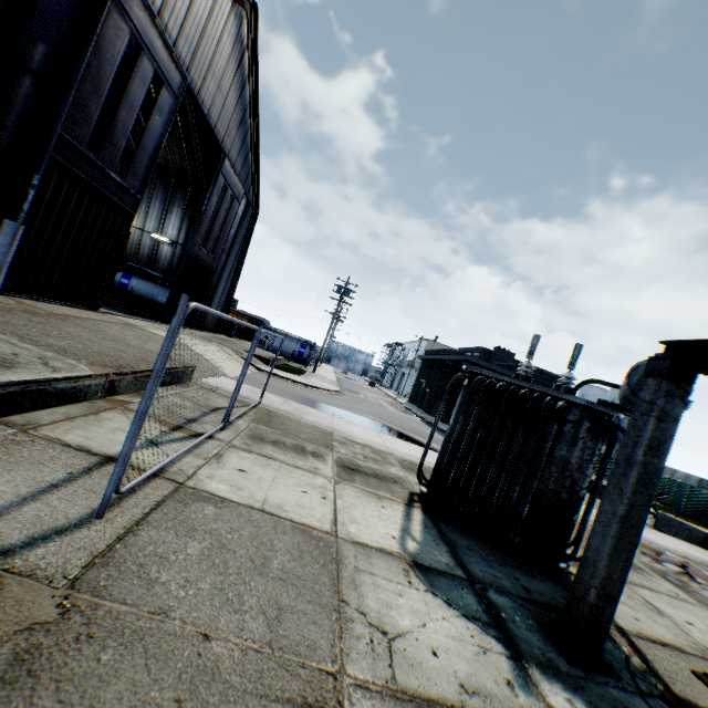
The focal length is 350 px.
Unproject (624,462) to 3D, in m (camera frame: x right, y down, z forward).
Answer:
(3.10, 1.25, 4.06)

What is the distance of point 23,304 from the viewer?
9953mm

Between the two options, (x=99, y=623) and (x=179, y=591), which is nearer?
(x=99, y=623)

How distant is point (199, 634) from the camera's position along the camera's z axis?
248 cm

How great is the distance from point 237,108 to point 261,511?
76.4 feet

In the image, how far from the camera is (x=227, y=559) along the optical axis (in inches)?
132

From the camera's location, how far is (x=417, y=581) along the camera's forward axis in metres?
4.20

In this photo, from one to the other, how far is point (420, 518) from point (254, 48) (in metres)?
24.6

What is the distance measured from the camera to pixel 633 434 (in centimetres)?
408

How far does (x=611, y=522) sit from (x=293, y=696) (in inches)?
145

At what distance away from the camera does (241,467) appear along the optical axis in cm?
562

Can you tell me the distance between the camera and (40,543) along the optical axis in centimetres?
275

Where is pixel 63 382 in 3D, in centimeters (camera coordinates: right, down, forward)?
(-431, 42, 525)

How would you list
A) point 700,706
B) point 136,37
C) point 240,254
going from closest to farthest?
1. point 700,706
2. point 136,37
3. point 240,254

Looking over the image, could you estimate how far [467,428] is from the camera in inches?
280

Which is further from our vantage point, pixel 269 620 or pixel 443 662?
pixel 443 662

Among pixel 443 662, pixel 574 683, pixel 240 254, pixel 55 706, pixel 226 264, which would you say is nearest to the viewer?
pixel 55 706

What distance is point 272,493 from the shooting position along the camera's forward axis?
5.09 metres

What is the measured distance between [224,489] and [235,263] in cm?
2741

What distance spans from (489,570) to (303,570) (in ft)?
10.3

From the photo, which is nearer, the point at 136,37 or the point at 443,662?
the point at 443,662

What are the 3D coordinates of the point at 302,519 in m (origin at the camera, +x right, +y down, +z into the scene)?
(-0.68, 2.18, 4.67)

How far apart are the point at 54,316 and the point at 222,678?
36.4 ft
